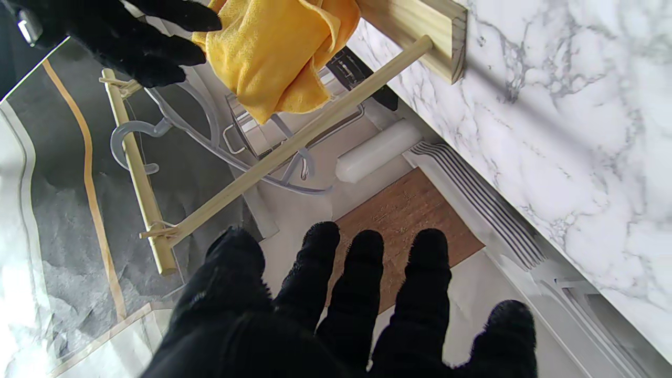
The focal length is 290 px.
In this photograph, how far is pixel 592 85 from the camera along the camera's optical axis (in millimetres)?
183

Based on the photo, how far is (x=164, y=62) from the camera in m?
0.22

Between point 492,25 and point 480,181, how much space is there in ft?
0.86

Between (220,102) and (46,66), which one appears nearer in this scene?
(220,102)

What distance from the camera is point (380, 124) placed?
0.53 m

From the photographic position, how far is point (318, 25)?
0.966ft

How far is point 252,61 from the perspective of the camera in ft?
1.02

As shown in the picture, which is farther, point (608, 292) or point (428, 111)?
point (428, 111)

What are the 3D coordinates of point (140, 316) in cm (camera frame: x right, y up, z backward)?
(-35.1, -21.5, -52.9)

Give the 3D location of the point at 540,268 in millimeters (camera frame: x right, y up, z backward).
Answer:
(285, -91, -385)

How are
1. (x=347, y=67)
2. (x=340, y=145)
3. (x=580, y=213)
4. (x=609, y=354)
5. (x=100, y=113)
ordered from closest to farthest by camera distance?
(x=580, y=213), (x=609, y=354), (x=340, y=145), (x=347, y=67), (x=100, y=113)

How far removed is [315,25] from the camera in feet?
0.96

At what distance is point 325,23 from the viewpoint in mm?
294

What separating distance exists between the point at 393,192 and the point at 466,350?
0.807 feet

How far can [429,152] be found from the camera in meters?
0.48

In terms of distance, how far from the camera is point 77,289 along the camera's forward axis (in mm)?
592

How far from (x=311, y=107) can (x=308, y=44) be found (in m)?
0.07

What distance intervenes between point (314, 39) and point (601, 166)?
0.28 meters

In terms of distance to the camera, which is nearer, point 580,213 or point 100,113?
point 580,213

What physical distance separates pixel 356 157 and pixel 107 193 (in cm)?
57.4

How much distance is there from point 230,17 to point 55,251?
2.266 ft

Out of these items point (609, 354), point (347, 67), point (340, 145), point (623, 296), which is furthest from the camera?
point (347, 67)

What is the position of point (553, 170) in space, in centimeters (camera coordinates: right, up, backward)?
(21.3, 2.9, -27.2)
